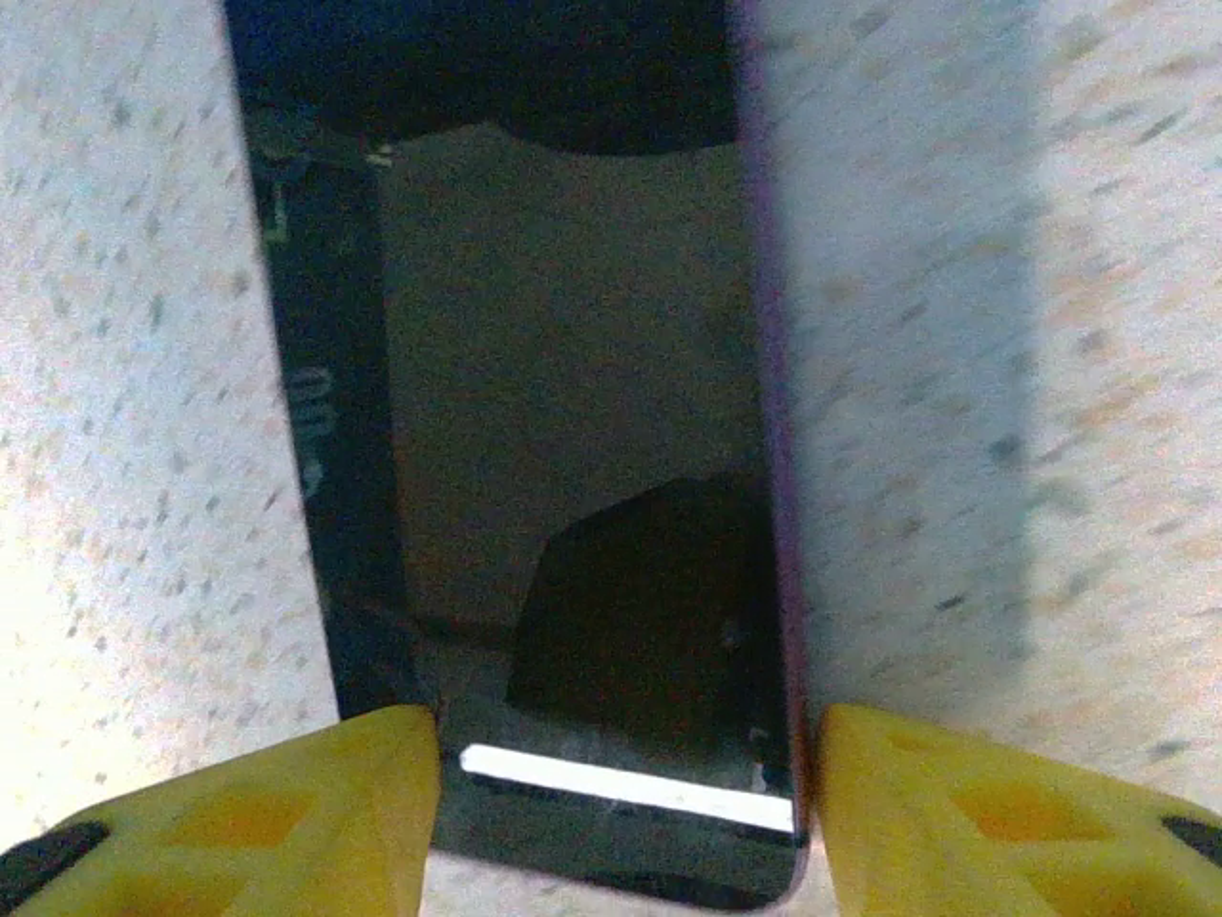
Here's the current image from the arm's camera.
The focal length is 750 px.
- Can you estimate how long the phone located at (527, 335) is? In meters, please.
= 0.108
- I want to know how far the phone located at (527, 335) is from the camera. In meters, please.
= 0.098
